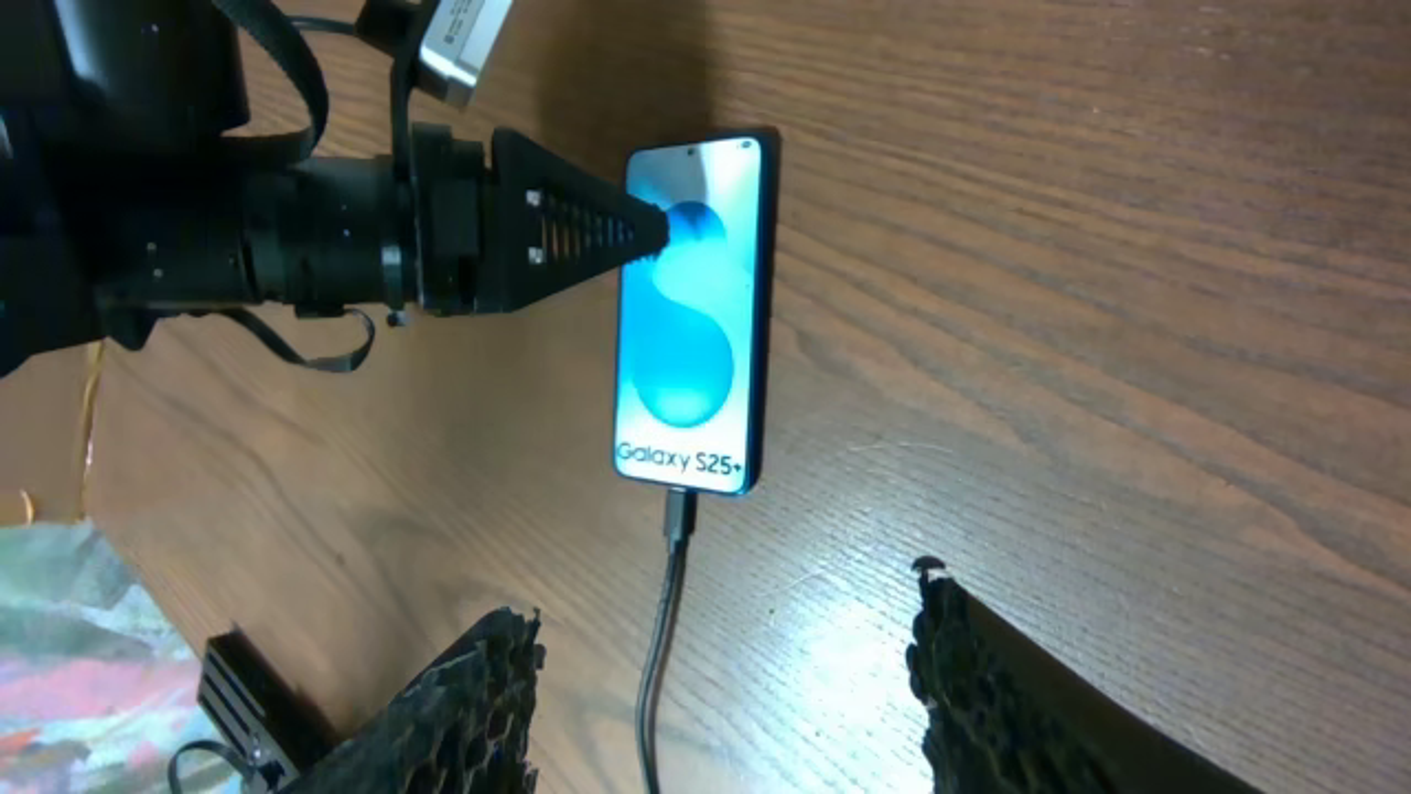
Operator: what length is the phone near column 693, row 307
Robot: 6.1 in
